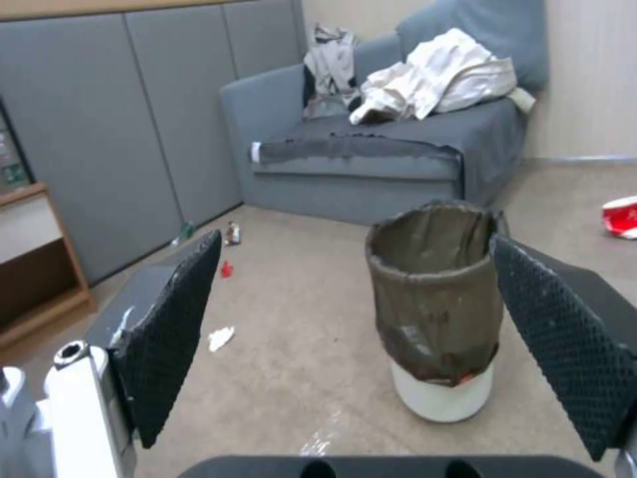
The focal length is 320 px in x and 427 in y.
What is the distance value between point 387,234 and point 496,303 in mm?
231

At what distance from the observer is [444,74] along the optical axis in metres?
1.265

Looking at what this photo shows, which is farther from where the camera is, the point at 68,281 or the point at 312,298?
the point at 68,281

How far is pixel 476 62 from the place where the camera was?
1228 mm

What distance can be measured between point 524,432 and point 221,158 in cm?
186.0

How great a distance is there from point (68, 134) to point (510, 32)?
1979mm

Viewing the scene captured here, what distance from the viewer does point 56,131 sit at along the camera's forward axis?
1.469m

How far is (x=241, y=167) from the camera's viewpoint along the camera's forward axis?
1.975 meters

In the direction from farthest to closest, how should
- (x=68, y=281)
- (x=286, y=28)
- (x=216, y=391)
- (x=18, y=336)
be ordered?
(x=286, y=28), (x=68, y=281), (x=18, y=336), (x=216, y=391)

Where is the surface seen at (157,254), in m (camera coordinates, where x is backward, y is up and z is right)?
(-1.796, -0.035, -0.894)

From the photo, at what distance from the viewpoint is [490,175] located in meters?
1.138

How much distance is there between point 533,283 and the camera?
0.313 feet

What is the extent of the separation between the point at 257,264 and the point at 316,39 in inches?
50.15

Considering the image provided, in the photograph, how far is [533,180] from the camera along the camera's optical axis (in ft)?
4.537

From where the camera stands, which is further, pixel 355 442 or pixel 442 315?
pixel 355 442

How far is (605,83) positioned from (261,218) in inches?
63.14

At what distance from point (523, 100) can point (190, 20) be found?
1691mm

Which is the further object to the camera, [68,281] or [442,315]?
[68,281]

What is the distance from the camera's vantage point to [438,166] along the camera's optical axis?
1.066 meters

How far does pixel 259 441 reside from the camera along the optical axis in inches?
26.93

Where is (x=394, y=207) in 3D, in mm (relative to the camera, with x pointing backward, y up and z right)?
(-1274, 112, 288)

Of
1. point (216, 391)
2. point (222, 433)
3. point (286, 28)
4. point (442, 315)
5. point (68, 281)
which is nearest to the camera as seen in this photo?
point (442, 315)

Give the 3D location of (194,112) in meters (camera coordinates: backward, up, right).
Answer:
(-1.882, 0.578, -0.724)
